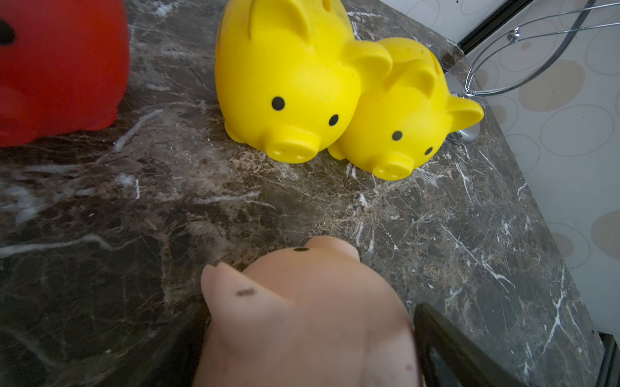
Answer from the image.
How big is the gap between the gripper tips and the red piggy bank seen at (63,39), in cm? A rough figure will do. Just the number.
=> 14
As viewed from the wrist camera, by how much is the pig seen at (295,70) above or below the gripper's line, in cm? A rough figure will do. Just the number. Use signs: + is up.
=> 9
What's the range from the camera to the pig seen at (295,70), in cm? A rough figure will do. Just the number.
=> 11
